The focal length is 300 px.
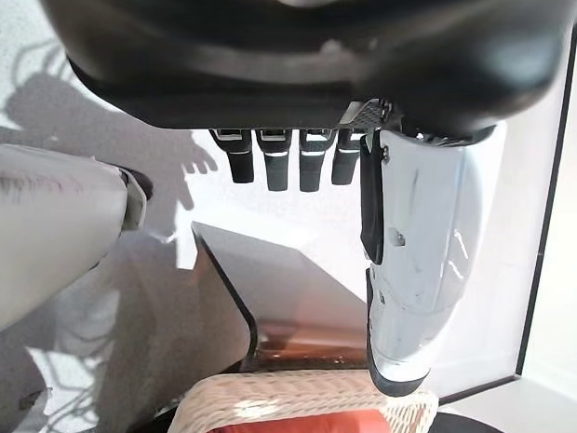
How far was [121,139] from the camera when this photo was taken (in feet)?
1.758

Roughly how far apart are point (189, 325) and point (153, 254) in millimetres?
164

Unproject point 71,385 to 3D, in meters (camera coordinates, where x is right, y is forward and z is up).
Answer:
(-0.360, 0.515, -0.281)

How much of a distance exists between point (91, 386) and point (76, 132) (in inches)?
16.98

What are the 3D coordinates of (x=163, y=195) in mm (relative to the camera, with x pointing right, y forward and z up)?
(-236, 577, 41)

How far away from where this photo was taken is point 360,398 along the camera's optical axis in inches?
12.60

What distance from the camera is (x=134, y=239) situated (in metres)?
0.557

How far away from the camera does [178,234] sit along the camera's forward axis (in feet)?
1.952

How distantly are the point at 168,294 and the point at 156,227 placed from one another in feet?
0.436

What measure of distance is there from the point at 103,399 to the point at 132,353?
0.082 m

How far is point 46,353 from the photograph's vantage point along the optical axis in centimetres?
49.8

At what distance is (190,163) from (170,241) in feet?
0.511

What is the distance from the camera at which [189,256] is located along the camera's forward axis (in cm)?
61.0

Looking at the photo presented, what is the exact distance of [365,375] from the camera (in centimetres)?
35.3

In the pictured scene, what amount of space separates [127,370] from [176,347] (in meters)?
0.086

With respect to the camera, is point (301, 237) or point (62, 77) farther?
point (301, 237)

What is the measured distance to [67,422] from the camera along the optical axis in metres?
0.512

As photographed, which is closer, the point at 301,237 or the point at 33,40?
the point at 33,40

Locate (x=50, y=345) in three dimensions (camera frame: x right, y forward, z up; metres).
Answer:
(-0.384, 0.502, -0.209)

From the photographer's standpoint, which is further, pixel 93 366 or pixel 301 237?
pixel 301 237

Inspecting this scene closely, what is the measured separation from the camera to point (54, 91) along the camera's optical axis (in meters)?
0.486
